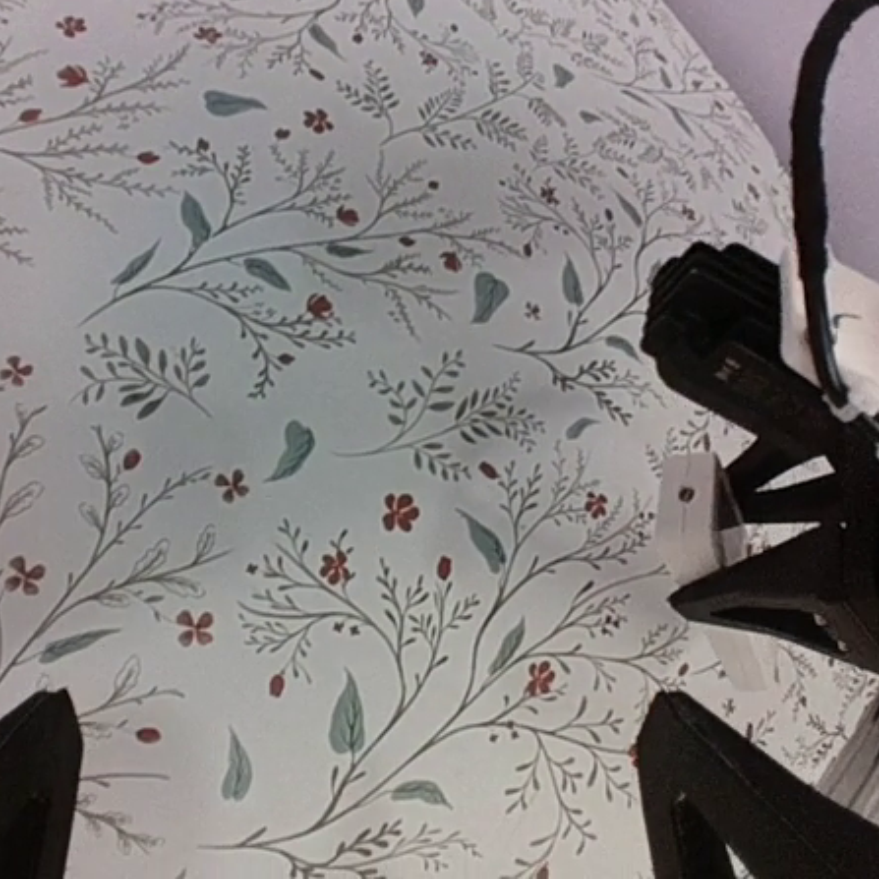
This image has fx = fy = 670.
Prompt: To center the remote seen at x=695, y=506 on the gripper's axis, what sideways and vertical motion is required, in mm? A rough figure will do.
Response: 105 millimeters to the right and 25 millimeters down.

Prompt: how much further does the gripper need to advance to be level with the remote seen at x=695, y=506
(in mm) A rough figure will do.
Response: Approximately 97 millimeters.

